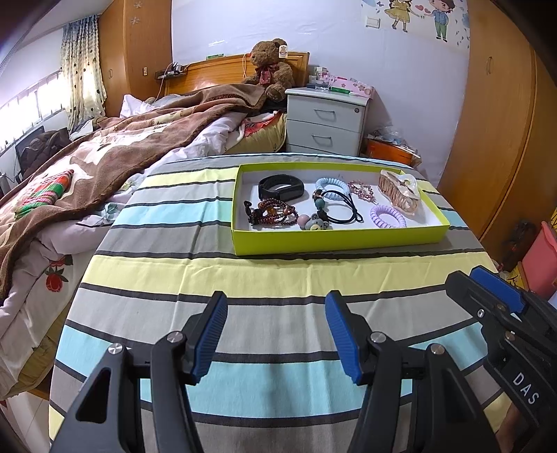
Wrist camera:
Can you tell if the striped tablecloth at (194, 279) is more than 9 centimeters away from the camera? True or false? true
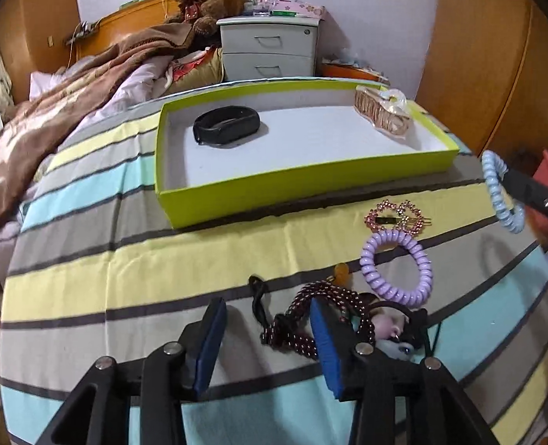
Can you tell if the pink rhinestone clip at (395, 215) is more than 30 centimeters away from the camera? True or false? false
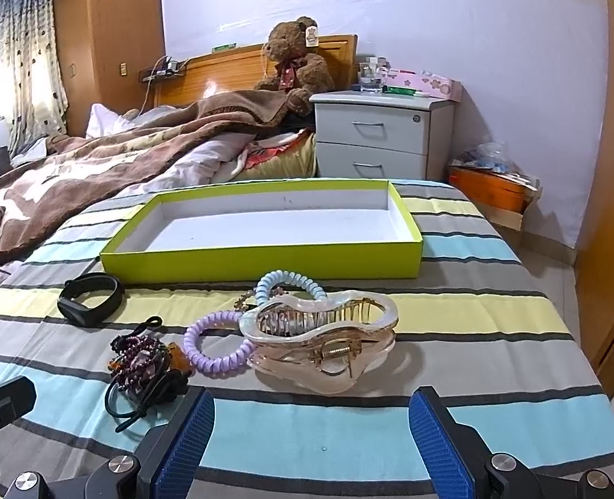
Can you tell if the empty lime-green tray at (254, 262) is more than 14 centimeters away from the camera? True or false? true
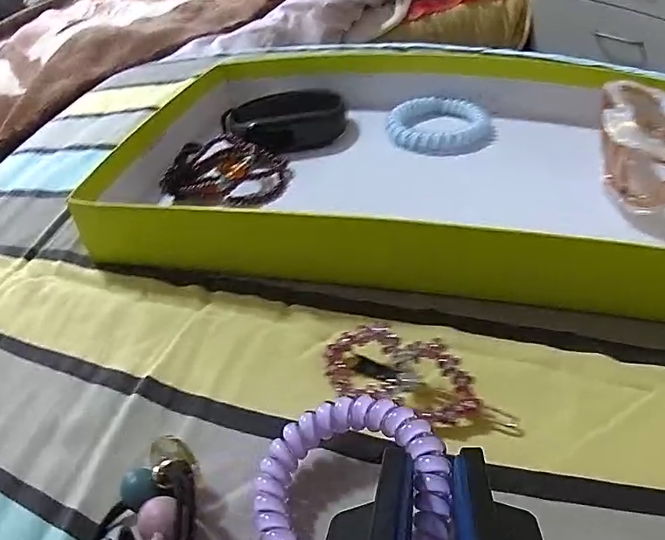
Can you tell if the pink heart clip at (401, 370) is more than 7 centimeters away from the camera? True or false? true
